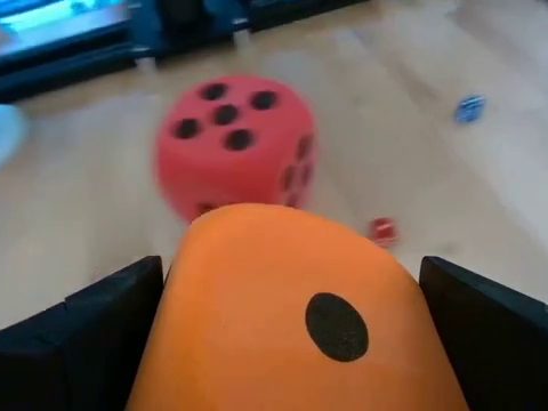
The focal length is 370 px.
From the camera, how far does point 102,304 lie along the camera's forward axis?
0.236 feet

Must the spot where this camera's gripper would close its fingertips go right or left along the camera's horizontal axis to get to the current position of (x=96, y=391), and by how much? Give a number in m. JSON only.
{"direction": "left", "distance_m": 0.038}

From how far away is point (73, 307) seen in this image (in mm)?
70

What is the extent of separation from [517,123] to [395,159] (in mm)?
103

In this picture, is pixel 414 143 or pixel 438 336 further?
pixel 414 143

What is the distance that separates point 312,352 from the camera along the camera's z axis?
3.08 inches

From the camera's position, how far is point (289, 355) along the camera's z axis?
76 mm

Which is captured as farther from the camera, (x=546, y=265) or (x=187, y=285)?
(x=546, y=265)

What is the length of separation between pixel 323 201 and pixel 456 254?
0.091 metres

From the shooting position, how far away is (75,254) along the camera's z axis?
0.858 feet

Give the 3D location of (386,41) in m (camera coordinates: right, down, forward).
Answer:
(0.116, -0.170, 0.391)

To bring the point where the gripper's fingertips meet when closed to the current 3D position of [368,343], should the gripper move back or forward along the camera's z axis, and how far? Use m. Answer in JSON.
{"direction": "back", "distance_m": 0.026}

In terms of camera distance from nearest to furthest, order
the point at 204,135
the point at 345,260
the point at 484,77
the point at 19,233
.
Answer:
the point at 345,260 → the point at 204,135 → the point at 19,233 → the point at 484,77

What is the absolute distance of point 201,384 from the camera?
67 mm

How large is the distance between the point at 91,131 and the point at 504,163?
35.3cm

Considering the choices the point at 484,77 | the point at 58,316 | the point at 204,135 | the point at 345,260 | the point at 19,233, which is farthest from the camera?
the point at 484,77

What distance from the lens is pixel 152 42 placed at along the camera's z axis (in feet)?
1.277

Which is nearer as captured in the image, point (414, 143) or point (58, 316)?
point (58, 316)

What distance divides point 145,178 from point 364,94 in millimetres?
209

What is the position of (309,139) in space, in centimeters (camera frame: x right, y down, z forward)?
(2.1, -3.9, 22.5)

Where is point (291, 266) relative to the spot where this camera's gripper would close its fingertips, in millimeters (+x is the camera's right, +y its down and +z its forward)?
(1, -5, -20)

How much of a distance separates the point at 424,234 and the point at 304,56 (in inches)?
9.22

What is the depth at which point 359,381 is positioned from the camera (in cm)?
7.8

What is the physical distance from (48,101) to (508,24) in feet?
1.603

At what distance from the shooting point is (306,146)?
8.83 inches

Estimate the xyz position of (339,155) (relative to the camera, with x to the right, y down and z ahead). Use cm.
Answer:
(5.2, -3.9, 29.9)

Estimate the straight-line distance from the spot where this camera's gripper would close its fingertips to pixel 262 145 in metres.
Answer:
0.107
